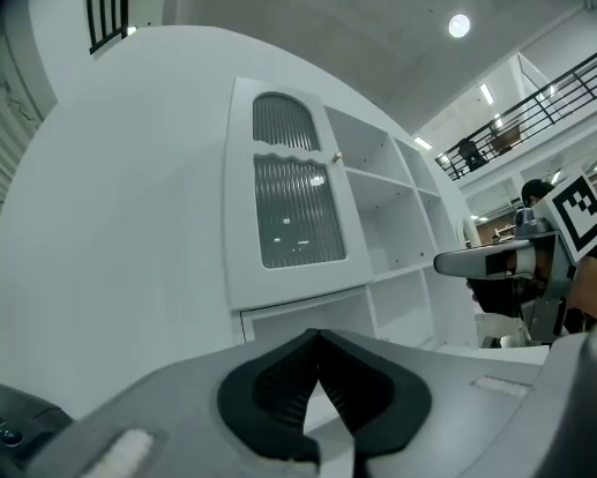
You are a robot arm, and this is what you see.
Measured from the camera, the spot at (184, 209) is 51.1cm away.
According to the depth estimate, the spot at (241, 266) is 27.2cm from the camera.
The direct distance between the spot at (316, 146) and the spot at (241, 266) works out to 35.8cm.
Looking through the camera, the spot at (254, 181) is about 33.4cm away.
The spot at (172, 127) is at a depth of 57.0cm.
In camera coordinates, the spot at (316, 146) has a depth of 43.2cm.
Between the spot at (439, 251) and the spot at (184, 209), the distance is 113.4cm.
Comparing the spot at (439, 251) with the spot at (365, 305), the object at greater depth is the spot at (439, 251).
